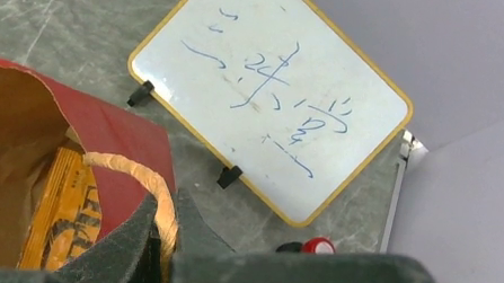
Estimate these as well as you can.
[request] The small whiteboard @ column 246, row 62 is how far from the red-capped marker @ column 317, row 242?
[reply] ~223 mm
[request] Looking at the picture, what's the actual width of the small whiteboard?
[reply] roughly 209 mm
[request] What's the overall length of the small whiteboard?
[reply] close to 299 mm
